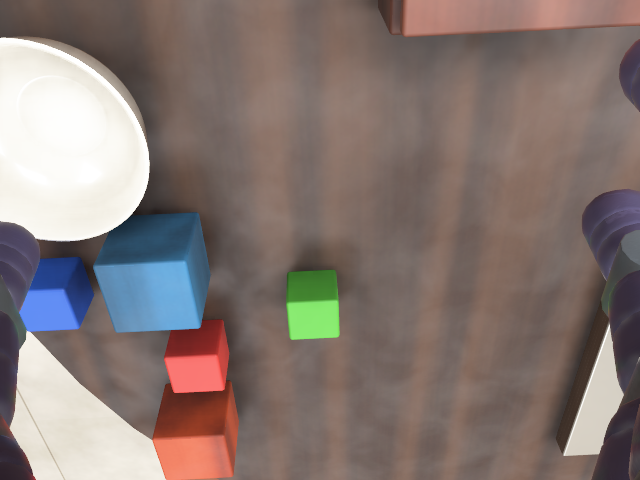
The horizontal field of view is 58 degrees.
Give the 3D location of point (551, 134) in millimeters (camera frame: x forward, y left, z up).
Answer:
(321, -130, 59)

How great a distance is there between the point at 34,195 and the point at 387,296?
223 mm

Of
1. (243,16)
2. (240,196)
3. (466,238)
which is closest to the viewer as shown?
(243,16)

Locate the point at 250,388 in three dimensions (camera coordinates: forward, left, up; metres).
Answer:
(0.436, 0.053, -0.113)

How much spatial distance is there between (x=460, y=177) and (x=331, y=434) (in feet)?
0.825

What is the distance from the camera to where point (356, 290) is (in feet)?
1.256

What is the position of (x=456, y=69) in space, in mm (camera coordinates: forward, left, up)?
(298, -71, 89)

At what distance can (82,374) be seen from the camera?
421 mm

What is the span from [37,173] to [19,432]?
1660 mm

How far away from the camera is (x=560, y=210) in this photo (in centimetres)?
35.1

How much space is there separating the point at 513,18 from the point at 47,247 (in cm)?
29.2

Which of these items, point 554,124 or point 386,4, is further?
point 554,124

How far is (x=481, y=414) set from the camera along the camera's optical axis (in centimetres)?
46.4

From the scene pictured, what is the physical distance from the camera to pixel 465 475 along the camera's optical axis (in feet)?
1.685

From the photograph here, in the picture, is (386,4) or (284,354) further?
(284,354)

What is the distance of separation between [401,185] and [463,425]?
0.785 feet

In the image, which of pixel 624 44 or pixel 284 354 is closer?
pixel 624 44

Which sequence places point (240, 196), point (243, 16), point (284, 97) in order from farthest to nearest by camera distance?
point (240, 196) > point (284, 97) > point (243, 16)

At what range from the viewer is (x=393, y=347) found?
416mm

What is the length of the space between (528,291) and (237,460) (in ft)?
0.922

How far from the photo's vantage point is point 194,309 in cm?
32.2

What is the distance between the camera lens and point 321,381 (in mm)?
434

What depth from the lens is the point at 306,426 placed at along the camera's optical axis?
1.527 feet
